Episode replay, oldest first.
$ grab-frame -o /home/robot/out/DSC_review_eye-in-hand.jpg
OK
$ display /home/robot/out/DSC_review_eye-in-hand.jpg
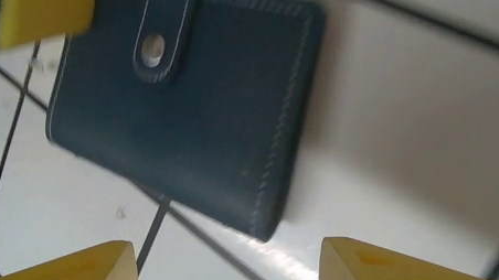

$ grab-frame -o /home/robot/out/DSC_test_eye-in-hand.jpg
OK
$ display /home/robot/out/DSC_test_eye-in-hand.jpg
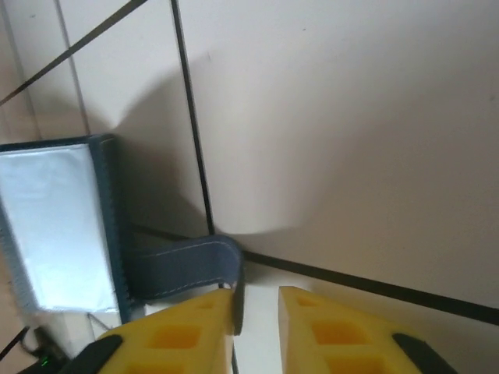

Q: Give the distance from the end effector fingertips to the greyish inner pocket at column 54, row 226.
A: About 12.4cm.
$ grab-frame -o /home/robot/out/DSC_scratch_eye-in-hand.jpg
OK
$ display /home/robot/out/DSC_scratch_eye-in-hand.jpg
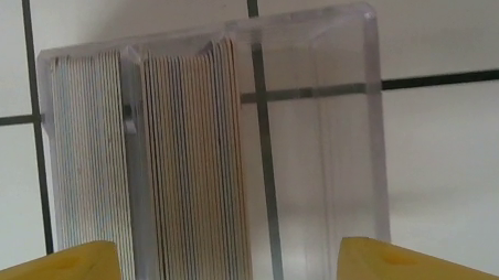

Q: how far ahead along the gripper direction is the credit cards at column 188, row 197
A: Close to 1.5cm.
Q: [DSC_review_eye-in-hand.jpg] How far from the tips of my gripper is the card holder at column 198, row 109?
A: Distance is 6.3cm.
